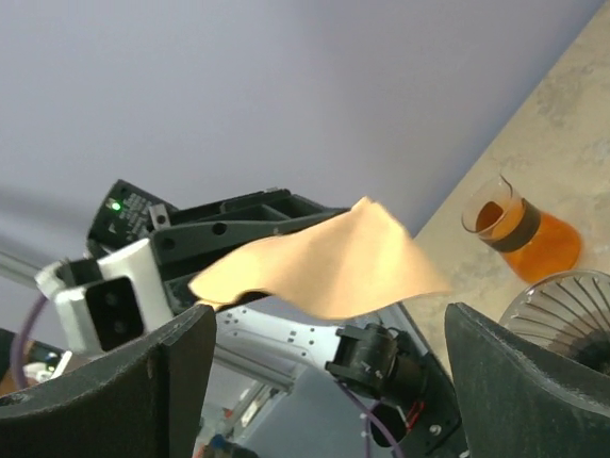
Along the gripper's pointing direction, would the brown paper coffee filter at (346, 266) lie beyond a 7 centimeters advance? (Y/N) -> N
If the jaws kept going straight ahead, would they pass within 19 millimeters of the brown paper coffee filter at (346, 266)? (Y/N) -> N
